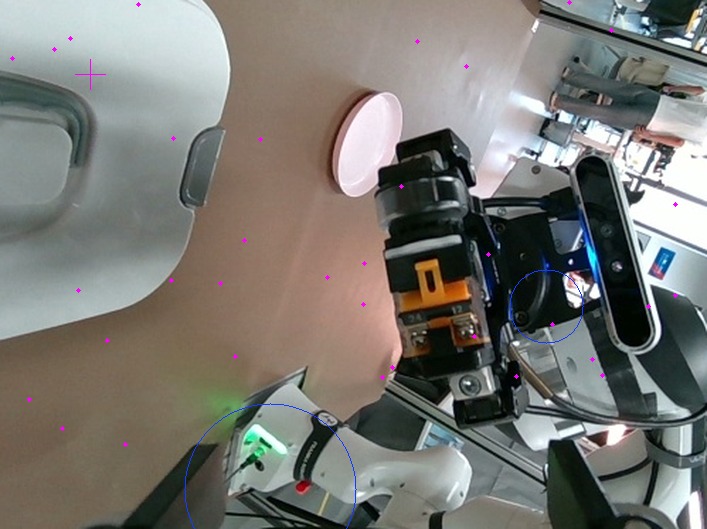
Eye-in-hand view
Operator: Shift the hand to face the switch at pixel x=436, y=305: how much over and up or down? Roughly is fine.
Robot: 15 millimetres to the right / 32 millimetres up
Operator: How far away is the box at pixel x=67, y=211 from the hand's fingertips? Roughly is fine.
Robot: 289 millimetres
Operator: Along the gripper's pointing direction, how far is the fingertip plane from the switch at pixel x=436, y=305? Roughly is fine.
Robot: 61 millimetres
